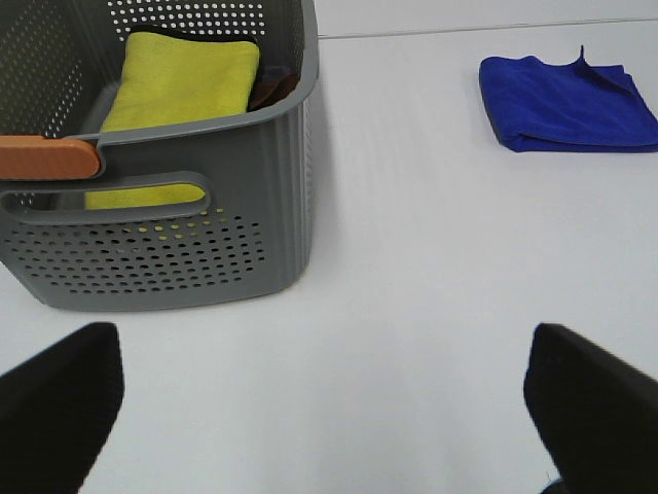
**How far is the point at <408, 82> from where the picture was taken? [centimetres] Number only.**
60.2

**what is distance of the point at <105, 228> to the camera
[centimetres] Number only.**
31.6

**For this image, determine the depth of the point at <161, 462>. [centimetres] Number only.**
33.8

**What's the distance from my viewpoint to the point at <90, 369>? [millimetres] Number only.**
104

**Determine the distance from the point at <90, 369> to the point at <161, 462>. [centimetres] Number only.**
27.3

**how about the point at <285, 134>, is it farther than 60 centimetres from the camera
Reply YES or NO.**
NO

